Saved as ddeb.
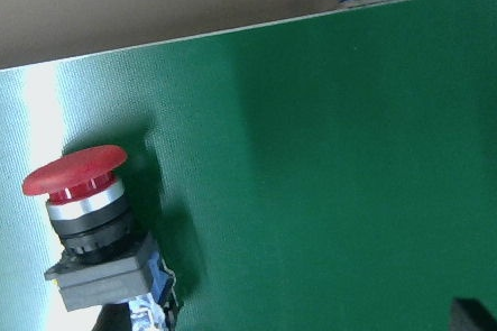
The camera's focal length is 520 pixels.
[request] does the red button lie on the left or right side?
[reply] Left
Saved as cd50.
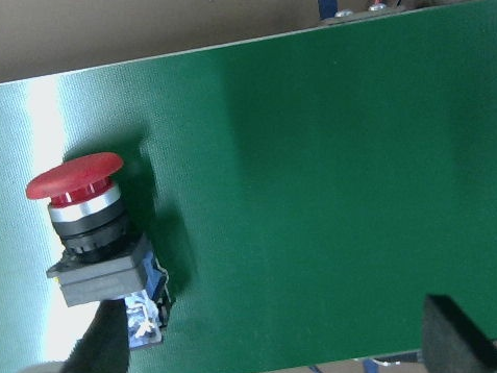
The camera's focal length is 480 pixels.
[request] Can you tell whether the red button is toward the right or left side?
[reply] Left
